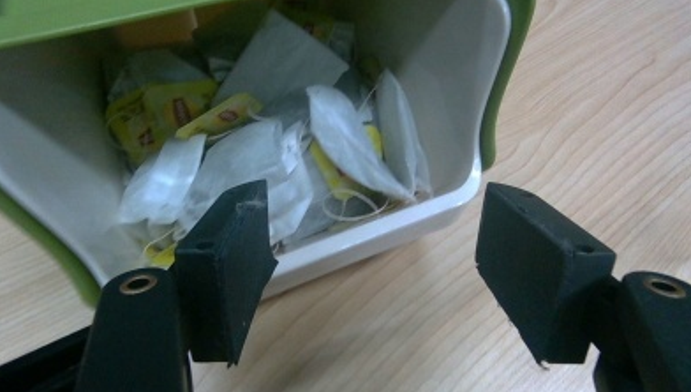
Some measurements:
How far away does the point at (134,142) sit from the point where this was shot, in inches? I'd estimate 6.0 inches.
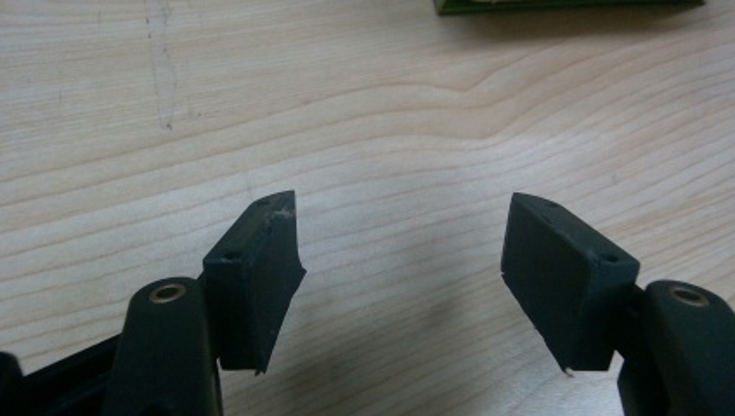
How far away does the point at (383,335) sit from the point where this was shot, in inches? I'd estimate 4.5 inches.
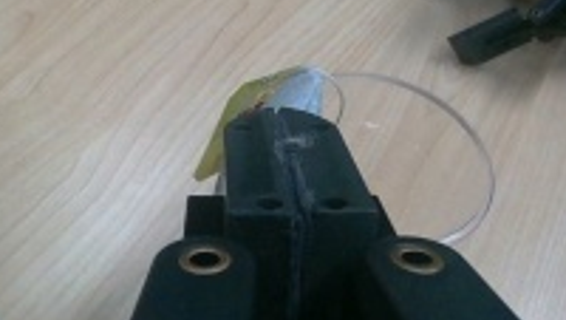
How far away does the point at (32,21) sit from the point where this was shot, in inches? I'd estimate 13.3 inches.
